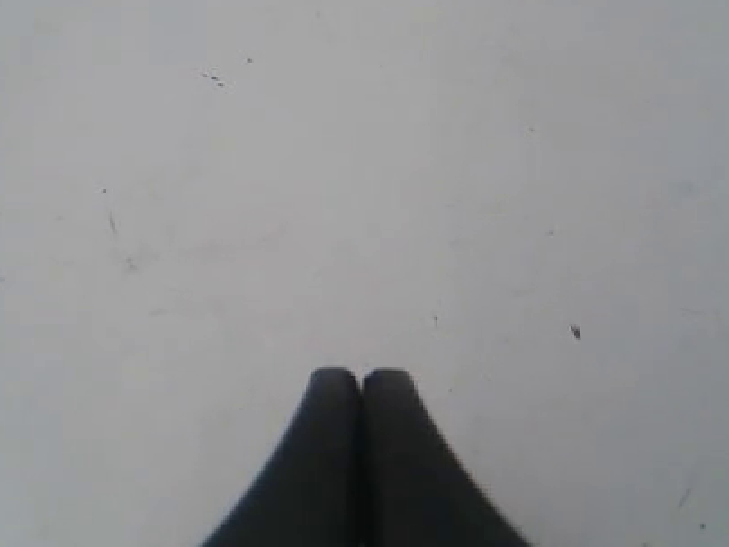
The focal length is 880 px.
Point <157, 531> or point <29, 60>: which one is farther away from the camera? Answer in JSON.
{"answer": "point <29, 60>"}
does point <175, 110> sit closer to the lens than point <443, 6> does
Answer in JSON.
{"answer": true}
If you stretched a string from point <94, 357> straight to point <157, 531>, how long would it be in inches? Answer in JSON.
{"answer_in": 2.0}
I want to know how far point <234, 22> is from the camera. Report lengths in inches. Answer in JSON.
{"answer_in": 12.3}
What distance is point <368, 213> from the camera at in inches? Answer in JSON.
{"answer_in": 10.6}
Depth to point <94, 357>, please. Report lengths in inches. Answer in JSON.
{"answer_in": 9.2}
